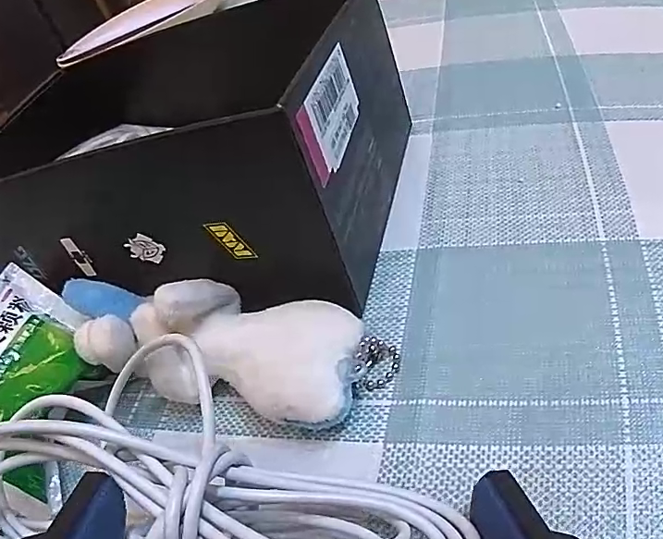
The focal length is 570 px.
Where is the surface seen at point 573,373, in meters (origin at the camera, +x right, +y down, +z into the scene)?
(0.065, 0.026, 0.141)

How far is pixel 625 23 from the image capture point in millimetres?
288

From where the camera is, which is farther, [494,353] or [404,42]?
[404,42]

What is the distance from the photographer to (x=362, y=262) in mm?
179

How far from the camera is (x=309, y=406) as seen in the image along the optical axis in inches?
5.57

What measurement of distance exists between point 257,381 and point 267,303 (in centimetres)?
3.8

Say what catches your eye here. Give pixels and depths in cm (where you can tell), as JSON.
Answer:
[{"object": "bundled white cable", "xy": [252, 513]}, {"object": "white plush toy", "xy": [262, 347], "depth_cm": 15.2}]

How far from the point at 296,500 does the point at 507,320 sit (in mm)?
83

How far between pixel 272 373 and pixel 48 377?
76 millimetres

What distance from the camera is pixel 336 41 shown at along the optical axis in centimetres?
16.6

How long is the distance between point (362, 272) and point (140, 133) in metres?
0.16

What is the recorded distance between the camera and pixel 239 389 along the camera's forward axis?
15.6 centimetres

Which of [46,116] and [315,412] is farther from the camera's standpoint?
[46,116]

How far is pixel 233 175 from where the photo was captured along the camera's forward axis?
0.484ft

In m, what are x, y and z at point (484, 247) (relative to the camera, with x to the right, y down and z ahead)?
(0.051, -0.008, 0.185)

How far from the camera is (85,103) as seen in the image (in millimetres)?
282

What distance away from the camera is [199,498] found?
10.2cm
